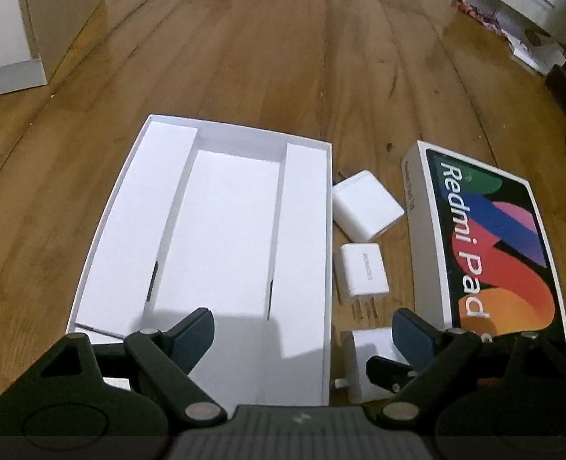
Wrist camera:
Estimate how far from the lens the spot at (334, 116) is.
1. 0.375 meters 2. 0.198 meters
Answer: 1
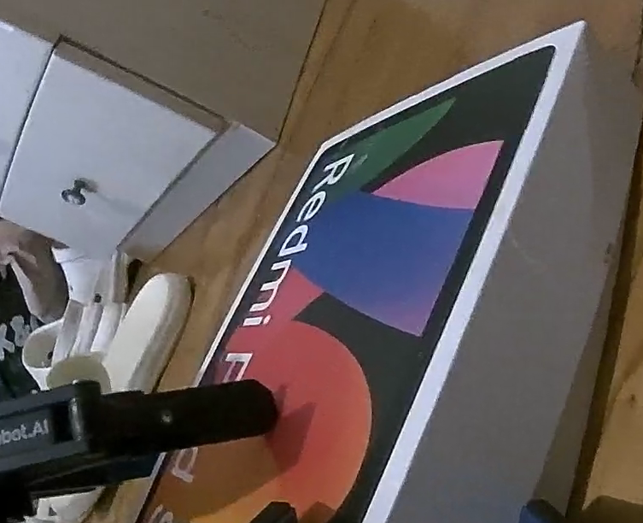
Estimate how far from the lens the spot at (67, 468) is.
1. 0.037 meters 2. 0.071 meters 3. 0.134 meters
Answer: 3
